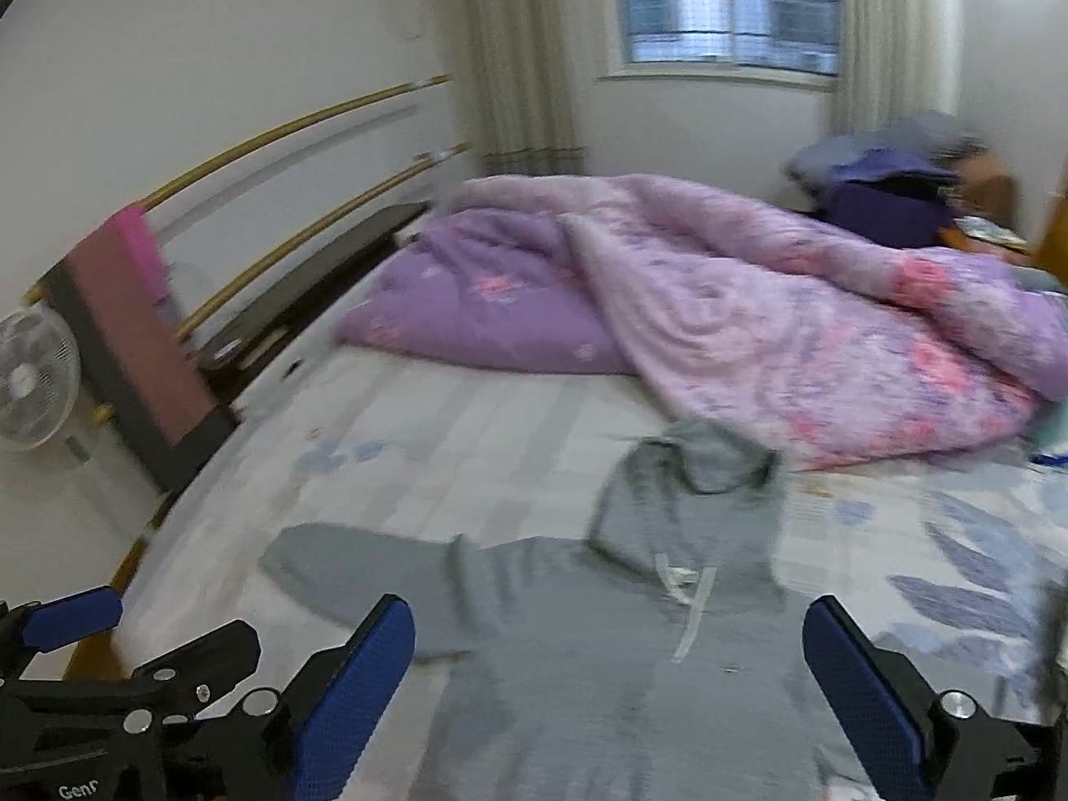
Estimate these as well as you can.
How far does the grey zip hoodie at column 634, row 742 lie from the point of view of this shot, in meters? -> Approximately 0.471 meters
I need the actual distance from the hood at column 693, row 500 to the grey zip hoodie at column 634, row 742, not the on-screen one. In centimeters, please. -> Approximately 34.1 centimeters
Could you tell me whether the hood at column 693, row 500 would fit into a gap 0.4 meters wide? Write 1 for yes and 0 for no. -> 1
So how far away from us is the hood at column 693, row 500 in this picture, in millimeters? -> Approximately 691 millimeters
